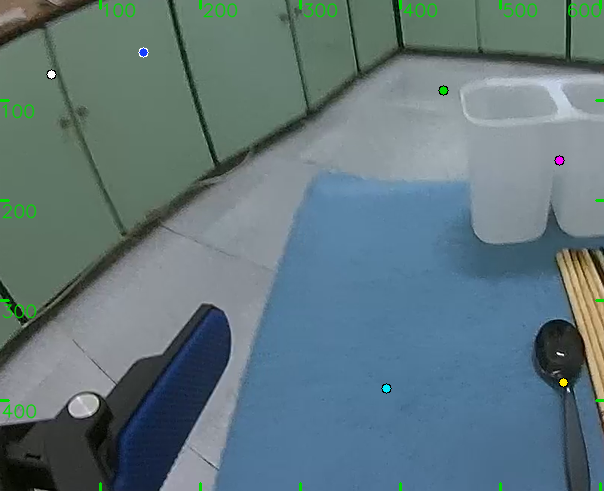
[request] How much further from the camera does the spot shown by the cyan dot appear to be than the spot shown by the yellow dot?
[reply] ~4.9 cm
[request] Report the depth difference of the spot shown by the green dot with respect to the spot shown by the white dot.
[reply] ~83.4 cm
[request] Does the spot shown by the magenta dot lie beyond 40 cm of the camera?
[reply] No
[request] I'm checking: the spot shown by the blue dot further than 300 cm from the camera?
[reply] No
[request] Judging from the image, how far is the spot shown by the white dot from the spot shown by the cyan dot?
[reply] ~120.9 cm
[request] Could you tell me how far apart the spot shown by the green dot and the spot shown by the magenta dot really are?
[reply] ~177.9 cm
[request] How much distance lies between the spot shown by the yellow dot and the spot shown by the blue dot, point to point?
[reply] ~138.5 cm
